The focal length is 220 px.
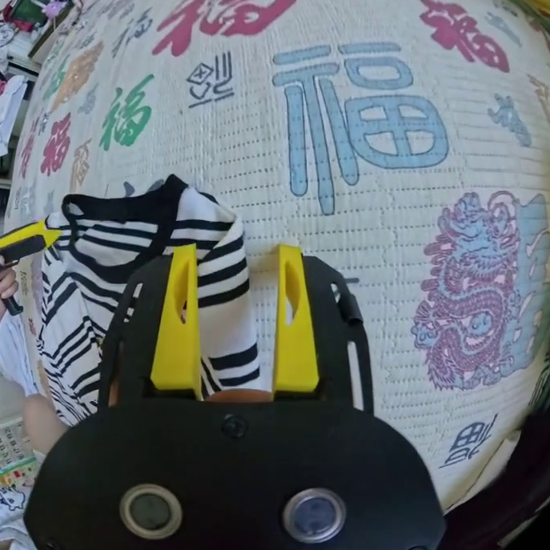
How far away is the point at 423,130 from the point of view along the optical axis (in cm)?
13.5

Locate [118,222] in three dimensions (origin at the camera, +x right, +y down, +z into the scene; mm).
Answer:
(-169, -54, 200)

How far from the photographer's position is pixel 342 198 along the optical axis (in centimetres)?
15.8

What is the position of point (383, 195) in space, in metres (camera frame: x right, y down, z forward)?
(0.081, -0.055, 0.150)

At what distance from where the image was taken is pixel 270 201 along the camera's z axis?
0.559 ft

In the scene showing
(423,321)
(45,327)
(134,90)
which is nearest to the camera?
(423,321)

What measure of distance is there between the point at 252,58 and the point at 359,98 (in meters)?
0.11

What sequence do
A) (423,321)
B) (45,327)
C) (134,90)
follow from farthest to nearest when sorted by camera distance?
(45,327) → (134,90) → (423,321)

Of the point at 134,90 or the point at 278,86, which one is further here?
the point at 134,90

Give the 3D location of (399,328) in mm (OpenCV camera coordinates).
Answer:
(95, 42, 158)

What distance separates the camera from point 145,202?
0.19m

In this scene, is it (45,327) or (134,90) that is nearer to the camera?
(134,90)

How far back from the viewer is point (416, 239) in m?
0.15

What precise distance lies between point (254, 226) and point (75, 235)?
246 millimetres

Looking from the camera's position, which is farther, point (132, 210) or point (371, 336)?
point (132, 210)

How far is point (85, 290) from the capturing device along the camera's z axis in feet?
0.77

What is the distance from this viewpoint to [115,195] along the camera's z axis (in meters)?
0.21

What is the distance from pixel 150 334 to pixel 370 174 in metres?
0.17

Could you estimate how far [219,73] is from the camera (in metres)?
0.17

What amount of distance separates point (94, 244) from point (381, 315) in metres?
0.30

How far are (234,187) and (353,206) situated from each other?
0.315 ft

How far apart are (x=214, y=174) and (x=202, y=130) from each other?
0.167 ft

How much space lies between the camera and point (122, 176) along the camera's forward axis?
0.672 feet
